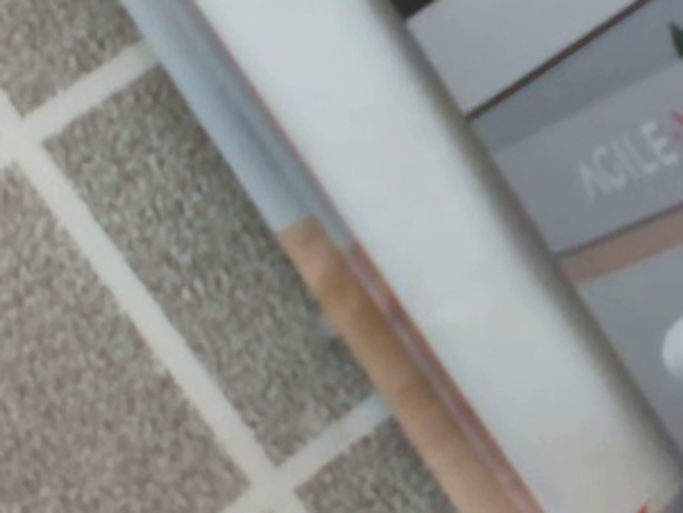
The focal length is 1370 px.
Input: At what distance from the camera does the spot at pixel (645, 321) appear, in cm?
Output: 13
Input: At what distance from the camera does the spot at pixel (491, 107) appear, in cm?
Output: 13
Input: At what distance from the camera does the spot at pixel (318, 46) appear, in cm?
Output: 12
